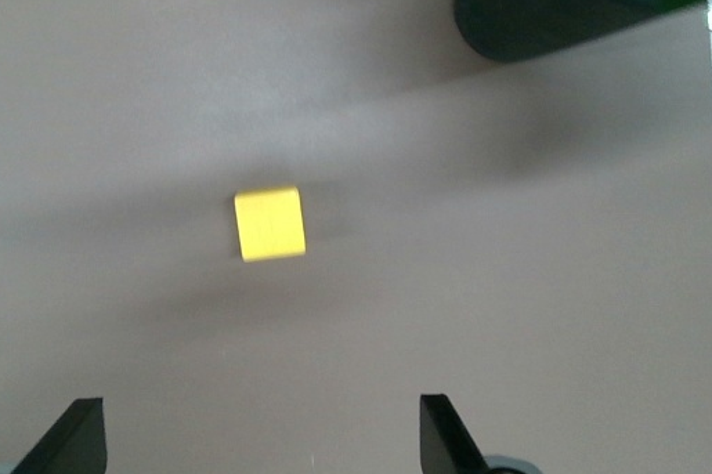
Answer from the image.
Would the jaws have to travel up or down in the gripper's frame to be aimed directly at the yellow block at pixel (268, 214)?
The gripper should go up.
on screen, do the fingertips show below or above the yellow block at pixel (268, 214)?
In the frame, the fingertips are below the yellow block at pixel (268, 214).
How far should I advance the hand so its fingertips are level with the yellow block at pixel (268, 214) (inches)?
Close to 9.9 inches.
